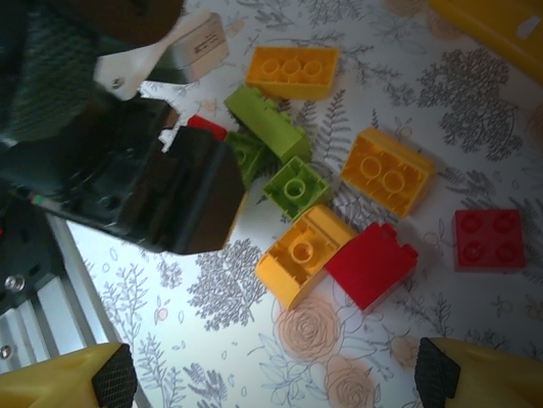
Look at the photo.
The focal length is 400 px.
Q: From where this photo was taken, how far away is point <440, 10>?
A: Somewhere near 10.0 inches.
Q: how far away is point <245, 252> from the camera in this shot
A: 10.6 inches.
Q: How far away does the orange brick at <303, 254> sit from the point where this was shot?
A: Approximately 9.3 inches.
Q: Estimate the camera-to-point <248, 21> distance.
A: Around 13.3 inches.
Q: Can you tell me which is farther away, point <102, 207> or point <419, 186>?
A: Farther: point <419, 186>
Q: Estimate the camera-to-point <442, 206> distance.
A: It's about 9.5 inches away.
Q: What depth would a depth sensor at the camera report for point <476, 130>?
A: About 9.8 inches from the camera.
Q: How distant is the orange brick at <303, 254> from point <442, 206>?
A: Looks like 3.5 inches.
